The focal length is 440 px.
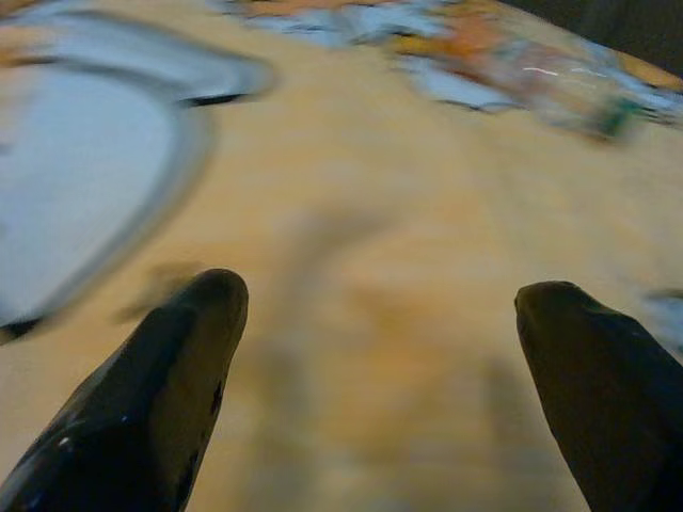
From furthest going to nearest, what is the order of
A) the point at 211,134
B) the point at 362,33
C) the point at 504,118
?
1. the point at 362,33
2. the point at 504,118
3. the point at 211,134

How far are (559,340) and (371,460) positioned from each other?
77mm

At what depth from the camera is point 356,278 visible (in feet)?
0.554

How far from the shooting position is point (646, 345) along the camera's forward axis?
0.227 ft

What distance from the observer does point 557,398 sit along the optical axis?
0.278ft

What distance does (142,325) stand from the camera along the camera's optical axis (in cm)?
7.2

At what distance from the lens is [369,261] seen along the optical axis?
0.177 meters

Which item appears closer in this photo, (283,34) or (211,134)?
(211,134)

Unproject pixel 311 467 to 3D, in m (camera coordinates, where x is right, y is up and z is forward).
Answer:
(-0.010, -0.063, 0.130)

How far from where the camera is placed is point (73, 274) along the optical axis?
0.500 feet

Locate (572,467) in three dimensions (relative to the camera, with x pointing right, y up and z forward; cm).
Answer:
(4.2, -3.9, 8.0)

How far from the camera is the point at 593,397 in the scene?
72mm

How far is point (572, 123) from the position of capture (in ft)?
1.139

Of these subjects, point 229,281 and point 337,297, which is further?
point 337,297

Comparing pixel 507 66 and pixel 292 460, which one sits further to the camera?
pixel 507 66

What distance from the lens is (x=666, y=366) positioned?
65 millimetres

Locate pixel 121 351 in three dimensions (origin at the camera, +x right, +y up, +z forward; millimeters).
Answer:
(-35, -15, 67)

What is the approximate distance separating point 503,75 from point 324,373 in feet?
1.123

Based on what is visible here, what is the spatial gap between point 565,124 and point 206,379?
362mm

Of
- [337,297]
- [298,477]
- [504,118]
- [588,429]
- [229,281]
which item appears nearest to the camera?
[588,429]

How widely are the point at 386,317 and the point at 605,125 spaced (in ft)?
0.971

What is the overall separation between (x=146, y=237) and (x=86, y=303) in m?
0.034

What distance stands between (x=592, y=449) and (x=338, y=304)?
0.098 meters
